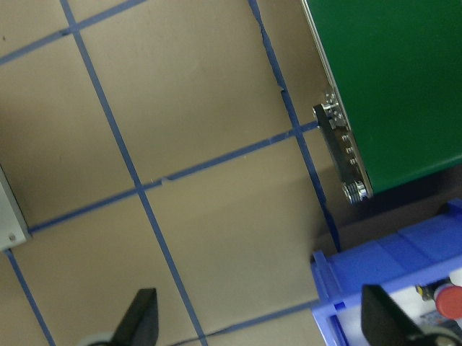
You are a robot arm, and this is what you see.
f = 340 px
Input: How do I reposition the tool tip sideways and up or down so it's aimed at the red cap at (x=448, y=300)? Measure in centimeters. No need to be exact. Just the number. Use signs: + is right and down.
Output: (+24, +11)
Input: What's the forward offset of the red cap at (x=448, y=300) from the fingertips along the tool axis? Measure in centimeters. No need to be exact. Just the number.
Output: 21
